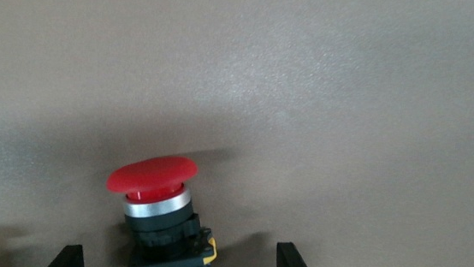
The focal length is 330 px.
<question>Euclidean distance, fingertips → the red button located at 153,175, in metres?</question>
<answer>0.046 meters</answer>
